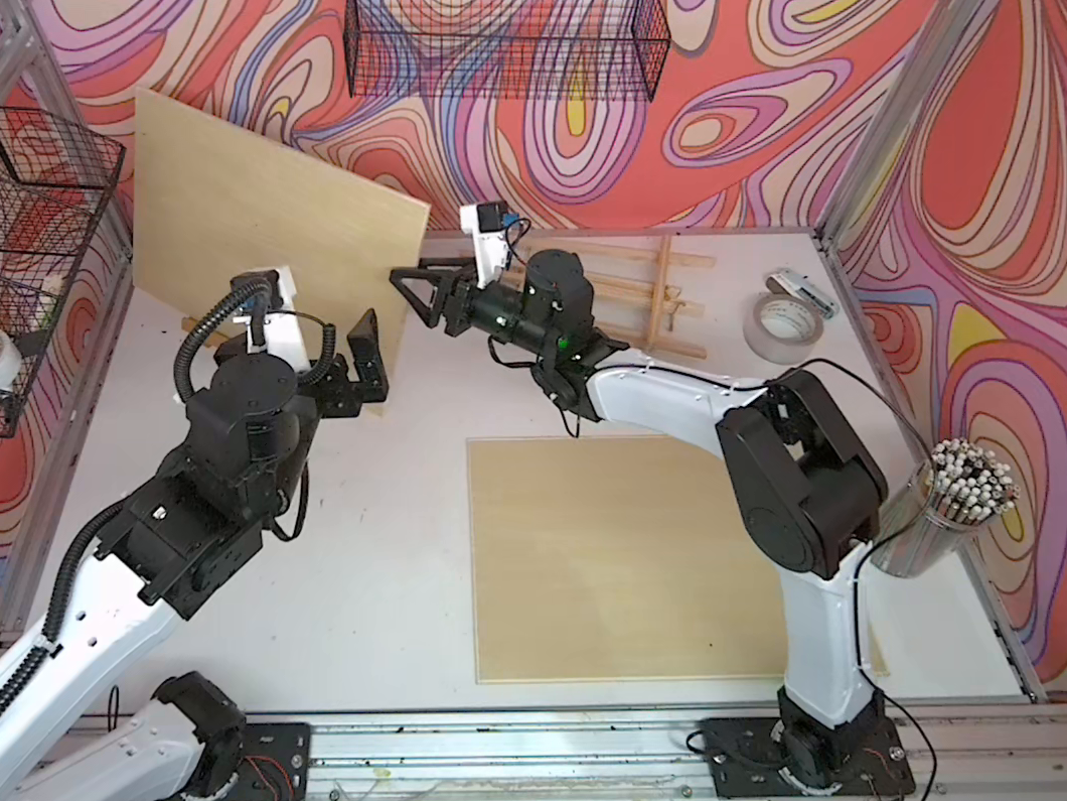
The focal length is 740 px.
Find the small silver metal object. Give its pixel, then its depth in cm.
(788, 282), 112.8 cm
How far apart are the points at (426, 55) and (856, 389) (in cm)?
71.2
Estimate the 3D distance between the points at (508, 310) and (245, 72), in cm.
54.6
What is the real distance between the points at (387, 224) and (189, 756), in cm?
53.3
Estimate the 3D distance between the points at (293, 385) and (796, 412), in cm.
39.1
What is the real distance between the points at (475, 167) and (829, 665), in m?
0.81
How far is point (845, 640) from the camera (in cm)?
59.3
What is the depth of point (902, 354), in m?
1.08
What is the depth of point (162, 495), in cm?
50.5
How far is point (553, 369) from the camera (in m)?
0.74
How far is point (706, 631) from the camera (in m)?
0.83
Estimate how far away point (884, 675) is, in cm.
79.4
